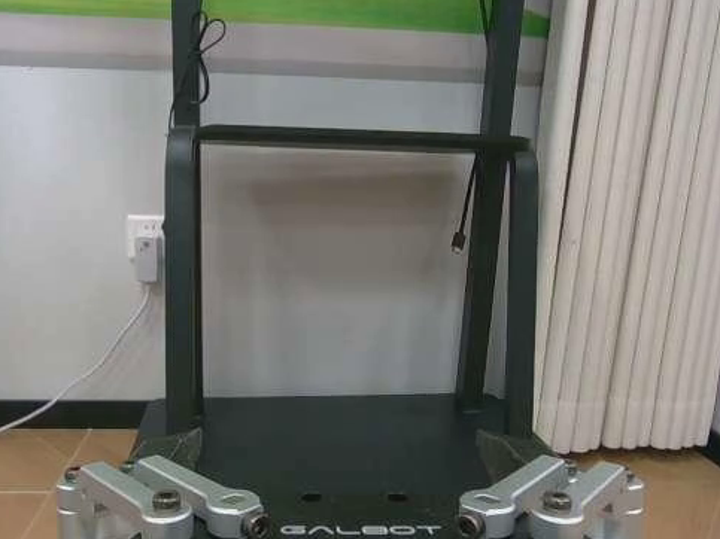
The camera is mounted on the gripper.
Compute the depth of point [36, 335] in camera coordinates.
1069 mm

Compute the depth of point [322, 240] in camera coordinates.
1122 mm

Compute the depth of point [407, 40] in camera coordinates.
1078 mm

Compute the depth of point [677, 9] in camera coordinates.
1000 mm

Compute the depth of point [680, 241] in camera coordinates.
1073 mm

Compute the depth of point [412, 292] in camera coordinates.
1170 mm

